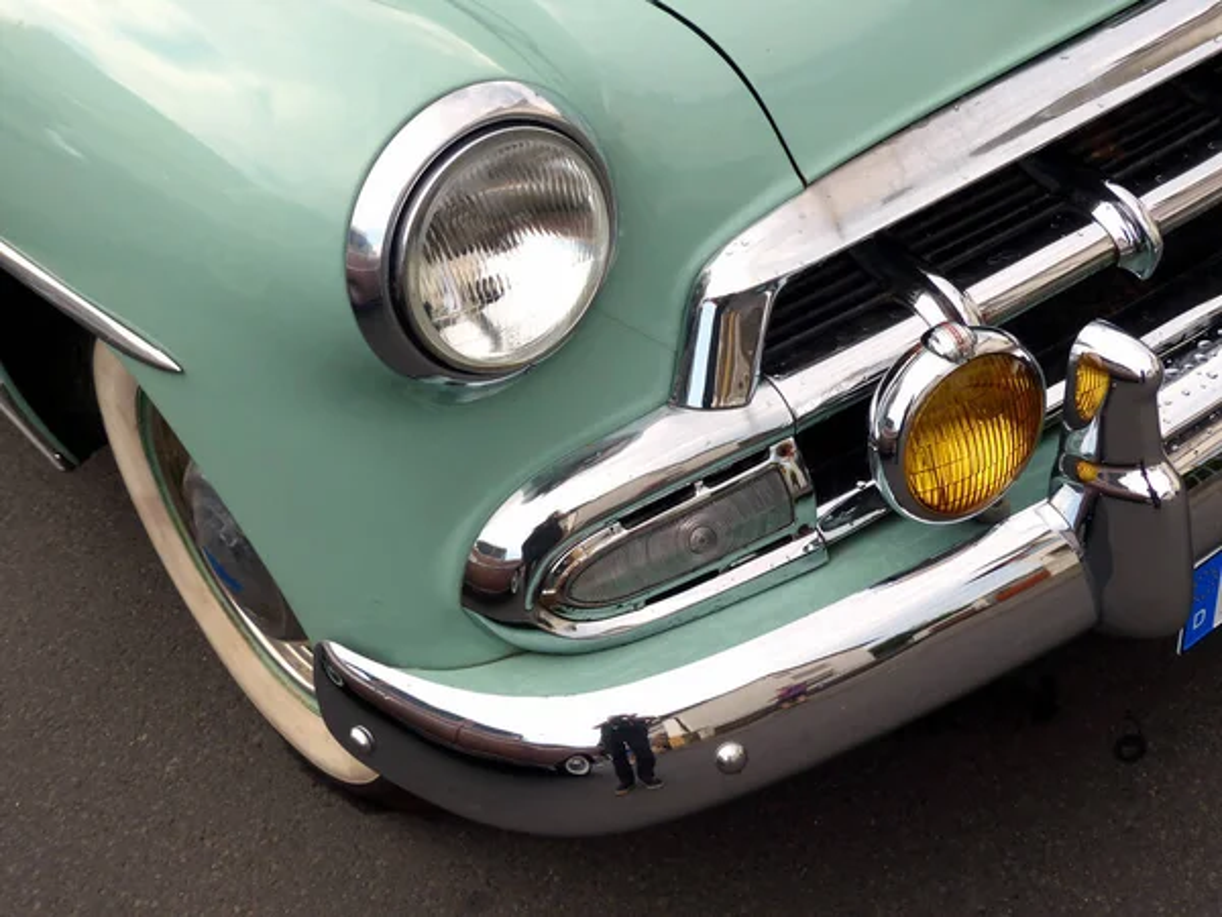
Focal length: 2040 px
What would you say the width of the chrome headlight bezel seen at x=402, y=208 is (meters)? Answer in a sentence.
For the chrome headlight bezel seen at x=402, y=208, the width is 0.19 metres.

Please, the length of the clear turn signal lens seen at x=679, y=543 (meters)? Answer in a sentence.
In real life, the clear turn signal lens seen at x=679, y=543 is about 0.18 metres long.

The car tire seen at x=208, y=598 and the clear turn signal lens seen at x=679, y=543: which is further from the camera? Answer in a sentence.
Comparing the car tire seen at x=208, y=598 with the clear turn signal lens seen at x=679, y=543, the object at greater depth is the car tire.

